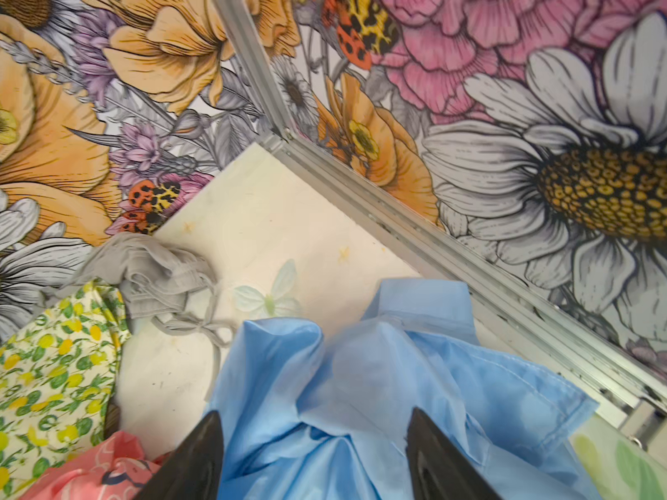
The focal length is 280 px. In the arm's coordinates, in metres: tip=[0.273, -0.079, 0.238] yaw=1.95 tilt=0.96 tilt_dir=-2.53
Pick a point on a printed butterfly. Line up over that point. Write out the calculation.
Printed butterfly: pixel (368, 32)
Where the gripper would land: (360, 418)
Error right in the picture ≈ 0.040 m
Error up in the picture ≈ 0.316 m
Picture right, in the arm's axes = (cos(yaw), sin(yaw)) = (cos(1.95), sin(1.95)) = (-0.370, 0.929)
Picture up, in the arm's axes = (-sin(yaw), cos(yaw)) = (-0.929, -0.370)
Move = error right × picture right + error up × picture up = 0.040 × (-0.370, 0.929) + 0.316 × (-0.929, -0.370) = (-0.308, -0.080) m
New position = tip + move = (0.273, -0.079) + (-0.308, -0.080) = (-0.035, -0.159) m
Distance to move = √((-0.308)² + (-0.080)²) = 0.318 m
Lined up before the move (within 0.02 m)? 0.318 ≥ 0.02, so no
